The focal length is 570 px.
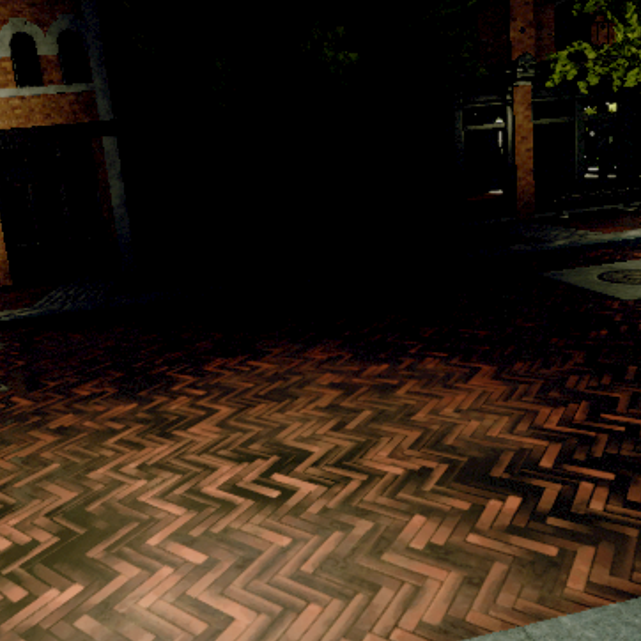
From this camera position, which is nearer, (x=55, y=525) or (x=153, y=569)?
(x=153, y=569)

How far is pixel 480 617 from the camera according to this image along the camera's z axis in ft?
9.04

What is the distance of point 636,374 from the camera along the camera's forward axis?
518 cm

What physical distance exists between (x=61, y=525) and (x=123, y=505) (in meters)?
0.38

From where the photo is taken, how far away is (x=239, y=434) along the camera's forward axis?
4734 millimetres

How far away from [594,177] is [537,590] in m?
20.3

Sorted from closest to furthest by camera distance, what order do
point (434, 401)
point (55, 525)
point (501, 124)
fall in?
point (55, 525) → point (434, 401) → point (501, 124)

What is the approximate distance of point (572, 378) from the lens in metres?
5.23

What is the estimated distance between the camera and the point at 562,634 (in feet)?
7.98

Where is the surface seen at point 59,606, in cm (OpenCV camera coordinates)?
(-135, 145, 304)

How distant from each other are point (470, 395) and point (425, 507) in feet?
5.54

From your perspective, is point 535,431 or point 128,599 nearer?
point 128,599

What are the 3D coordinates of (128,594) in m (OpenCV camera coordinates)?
(-1.01, 1.40, 3.09)

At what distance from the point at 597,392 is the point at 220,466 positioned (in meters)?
3.16

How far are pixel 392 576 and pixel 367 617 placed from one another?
293mm

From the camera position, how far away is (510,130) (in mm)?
14813

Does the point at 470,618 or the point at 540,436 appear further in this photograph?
the point at 540,436

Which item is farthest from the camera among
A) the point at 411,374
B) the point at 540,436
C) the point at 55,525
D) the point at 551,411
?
the point at 411,374

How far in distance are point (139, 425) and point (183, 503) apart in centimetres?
144

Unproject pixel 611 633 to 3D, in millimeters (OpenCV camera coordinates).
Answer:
(1154, 1223, 2423)

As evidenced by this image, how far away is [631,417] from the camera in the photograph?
444 centimetres

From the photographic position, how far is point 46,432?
16.7 feet

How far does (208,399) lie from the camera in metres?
5.51
